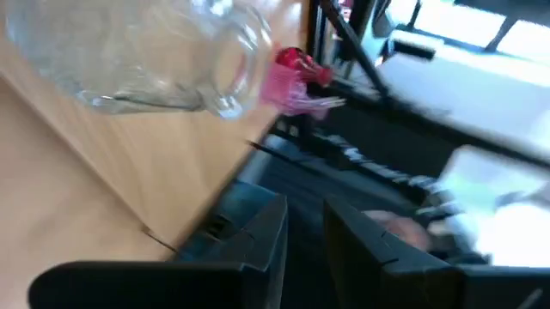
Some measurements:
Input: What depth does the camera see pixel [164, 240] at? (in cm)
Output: 34.9 centimeters
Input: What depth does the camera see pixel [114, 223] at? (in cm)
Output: 32.0 centimeters
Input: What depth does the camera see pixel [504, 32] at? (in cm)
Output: 252.5 centimeters
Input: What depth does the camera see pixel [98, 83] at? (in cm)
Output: 13.3 centimeters
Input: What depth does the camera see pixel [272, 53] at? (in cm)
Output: 49.8 centimeters
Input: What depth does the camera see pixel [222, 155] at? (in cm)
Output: 39.1 centimeters
